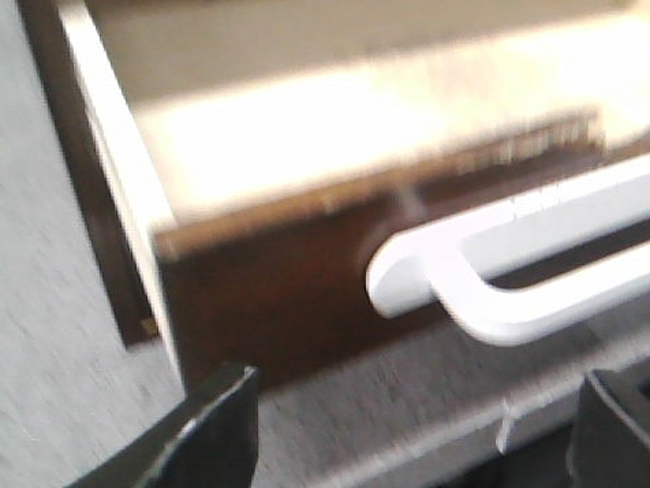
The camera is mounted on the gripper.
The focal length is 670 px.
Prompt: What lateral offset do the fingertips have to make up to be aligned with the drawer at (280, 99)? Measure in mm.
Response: My estimate is 64 mm left.

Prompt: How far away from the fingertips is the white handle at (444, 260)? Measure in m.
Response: That's about 0.085 m.

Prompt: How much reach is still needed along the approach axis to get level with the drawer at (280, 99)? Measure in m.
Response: Approximately 0.225 m.

